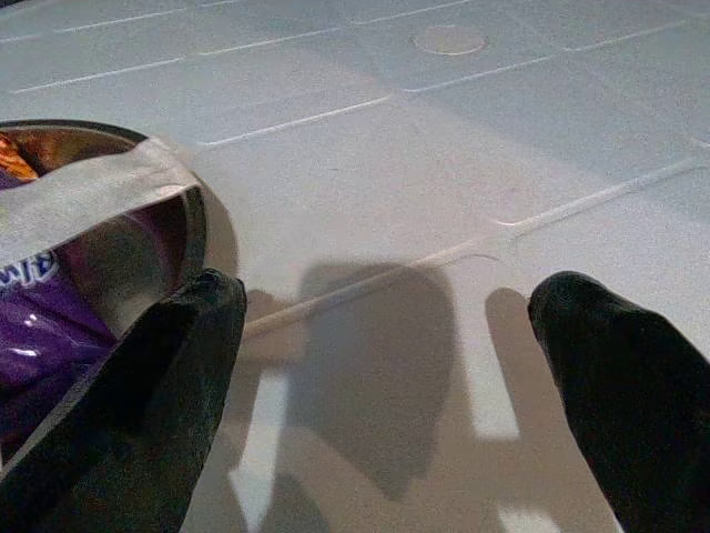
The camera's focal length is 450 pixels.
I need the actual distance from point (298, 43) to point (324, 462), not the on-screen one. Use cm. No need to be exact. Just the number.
28
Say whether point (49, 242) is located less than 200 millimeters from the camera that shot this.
Yes
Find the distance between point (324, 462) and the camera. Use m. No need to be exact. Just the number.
0.12
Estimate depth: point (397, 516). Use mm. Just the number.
106
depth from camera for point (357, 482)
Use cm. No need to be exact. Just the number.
11
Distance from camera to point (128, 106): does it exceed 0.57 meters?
No
